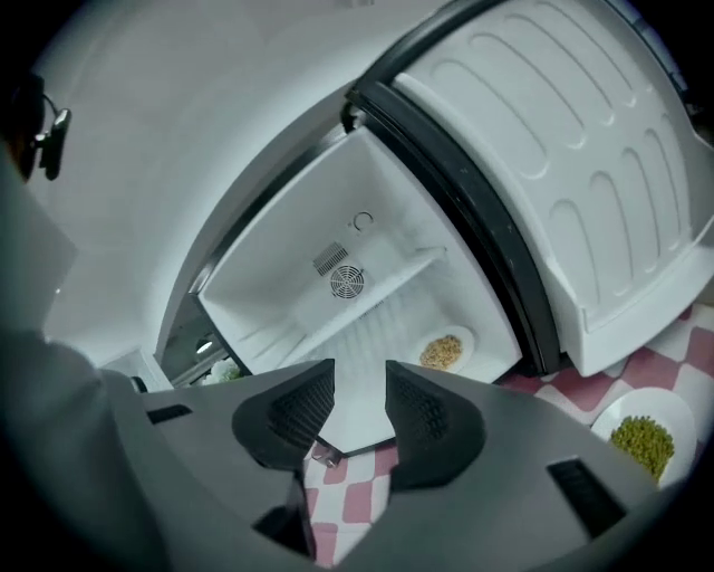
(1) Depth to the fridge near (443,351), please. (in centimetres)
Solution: Around 31.1 cm.
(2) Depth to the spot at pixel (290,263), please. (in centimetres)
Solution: Around 39.8 cm.
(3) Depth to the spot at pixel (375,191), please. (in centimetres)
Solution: Around 30.1 cm.
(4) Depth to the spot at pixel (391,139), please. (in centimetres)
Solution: Around 15.3 cm.
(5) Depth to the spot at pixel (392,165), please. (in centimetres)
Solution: Around 18.2 cm.
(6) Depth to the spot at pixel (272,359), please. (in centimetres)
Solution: Around 29.2 cm.
